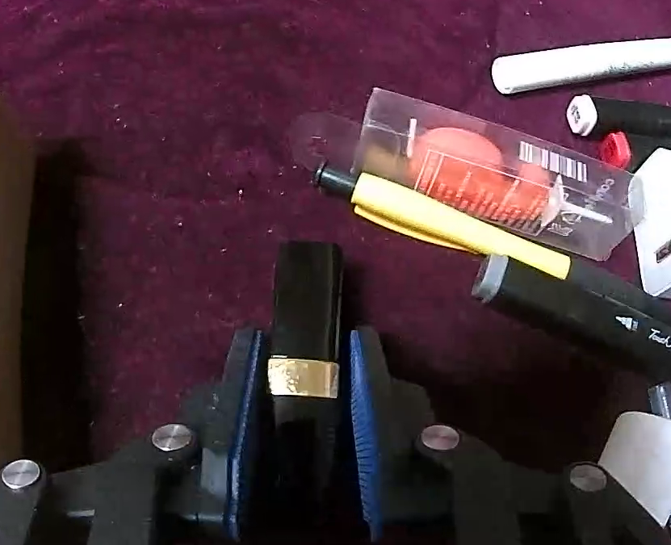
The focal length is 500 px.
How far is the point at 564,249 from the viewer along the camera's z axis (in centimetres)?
14.1

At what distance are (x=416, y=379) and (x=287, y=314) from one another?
0.126 ft

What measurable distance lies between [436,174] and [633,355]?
0.08 meters

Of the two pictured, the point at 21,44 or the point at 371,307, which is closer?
the point at 371,307

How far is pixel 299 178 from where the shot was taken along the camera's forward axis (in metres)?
0.15

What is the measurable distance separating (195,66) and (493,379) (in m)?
0.14

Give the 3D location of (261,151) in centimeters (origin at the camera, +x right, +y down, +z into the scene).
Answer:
(-2.3, -3.8, 15.0)

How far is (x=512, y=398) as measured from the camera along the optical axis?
0.13m

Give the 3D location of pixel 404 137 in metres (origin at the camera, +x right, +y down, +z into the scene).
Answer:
(0.018, -0.034, 0.124)

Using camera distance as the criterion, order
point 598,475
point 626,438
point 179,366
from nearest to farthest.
point 598,475, point 626,438, point 179,366

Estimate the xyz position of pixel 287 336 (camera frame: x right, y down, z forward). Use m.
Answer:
(-0.011, 0.015, 0.116)

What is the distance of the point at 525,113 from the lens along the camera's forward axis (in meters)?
0.16

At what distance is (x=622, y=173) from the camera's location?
0.427 ft

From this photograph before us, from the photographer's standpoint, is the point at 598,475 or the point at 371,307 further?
the point at 371,307

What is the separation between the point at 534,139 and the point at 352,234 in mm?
59

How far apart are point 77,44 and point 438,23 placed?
0.487 ft

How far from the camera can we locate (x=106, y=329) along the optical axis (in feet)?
0.41

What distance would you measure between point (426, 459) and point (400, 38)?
0.507 ft

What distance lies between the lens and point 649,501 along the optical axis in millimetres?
95

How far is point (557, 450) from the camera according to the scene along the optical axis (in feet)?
0.40

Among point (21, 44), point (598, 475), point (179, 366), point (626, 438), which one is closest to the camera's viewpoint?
point (598, 475)

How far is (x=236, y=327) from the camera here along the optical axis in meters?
0.13

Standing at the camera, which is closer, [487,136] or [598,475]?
[598,475]
